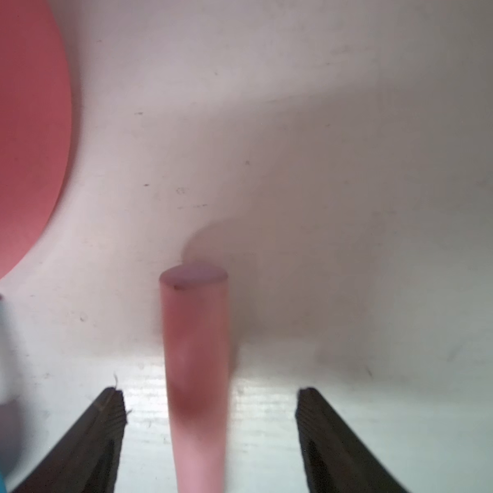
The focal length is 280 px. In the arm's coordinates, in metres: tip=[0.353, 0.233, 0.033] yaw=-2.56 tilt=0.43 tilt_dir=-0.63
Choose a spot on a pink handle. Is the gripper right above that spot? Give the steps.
Pink handle: pixel (194, 341)
Where the gripper would land: (213, 399)
Error right in the image: about -0.006 m
Error up in the image: about 0.020 m
Image right, in the arm's axes = (cos(yaw), sin(yaw)) = (cos(-2.56), sin(-2.56)) = (-0.836, -0.549)
Image up, in the arm's axes = (-sin(yaw), cos(yaw)) = (0.549, -0.836)
Move = error right * image right + error up * image up = -0.006 * (-0.836, -0.549) + 0.020 * (0.549, -0.836) = (0.016, -0.013) m
Target = tip + move = (0.353, 0.233) + (0.016, -0.013) = (0.369, 0.220) m
Distance to move = sqrt(0.016^2 + (-0.013)^2) = 0.021 m
Lined up (within 0.02 m)? 0.021 >= 0.02, so no
